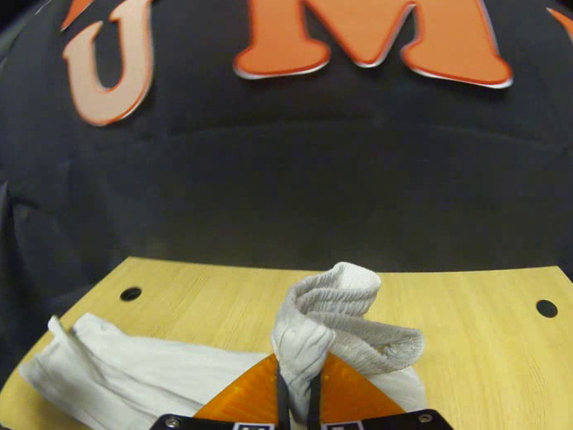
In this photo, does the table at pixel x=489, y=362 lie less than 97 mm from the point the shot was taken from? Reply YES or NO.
NO
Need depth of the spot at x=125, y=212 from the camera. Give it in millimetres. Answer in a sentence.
I'd estimate 543 mm.
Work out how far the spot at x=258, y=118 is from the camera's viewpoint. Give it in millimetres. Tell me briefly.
Approximately 388 mm.
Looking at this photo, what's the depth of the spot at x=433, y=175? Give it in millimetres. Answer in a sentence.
The depth is 374 mm.
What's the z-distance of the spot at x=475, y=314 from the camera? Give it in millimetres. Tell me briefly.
306 mm.
